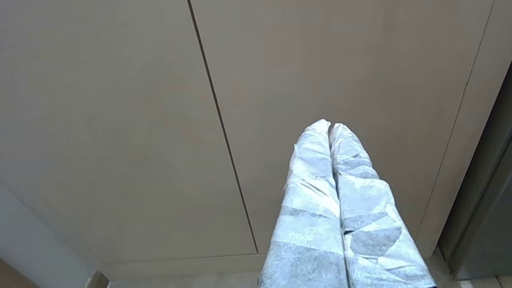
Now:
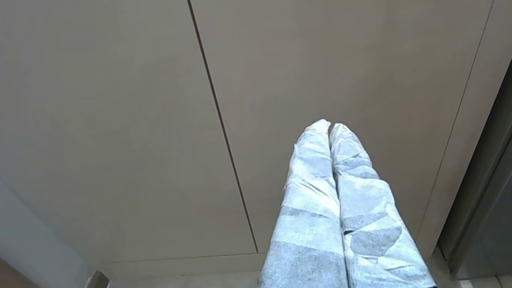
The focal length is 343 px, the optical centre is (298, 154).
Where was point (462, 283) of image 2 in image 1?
[462, 284]
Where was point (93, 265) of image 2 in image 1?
[92, 265]
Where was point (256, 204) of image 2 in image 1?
[256, 205]
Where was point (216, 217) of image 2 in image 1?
[216, 218]
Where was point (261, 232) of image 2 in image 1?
[261, 233]
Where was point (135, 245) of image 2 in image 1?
[135, 246]
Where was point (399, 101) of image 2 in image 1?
[400, 102]
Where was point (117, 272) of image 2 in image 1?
[118, 272]
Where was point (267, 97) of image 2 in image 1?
[268, 98]
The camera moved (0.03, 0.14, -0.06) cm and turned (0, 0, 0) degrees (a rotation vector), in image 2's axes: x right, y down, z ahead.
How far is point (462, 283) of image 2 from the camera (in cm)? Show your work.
Match in image 1: (462, 284)
Lens distortion: small
Corrected for the turn = (462, 284) rotated by (0, 0, 0) degrees = (462, 284)
Shift in y = 284 - 283 = 1 px, too small to triangulate
Estimated depth ≈ 101.0 cm
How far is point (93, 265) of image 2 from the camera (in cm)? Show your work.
Match in image 1: (92, 265)
Lens distortion: small
Corrected for the turn = (92, 265) rotated by (0, 0, 0) degrees = (92, 265)
Shift in x = 92 - 93 = -1 px, too small to triangulate
Estimated depth ≈ 101.0 cm
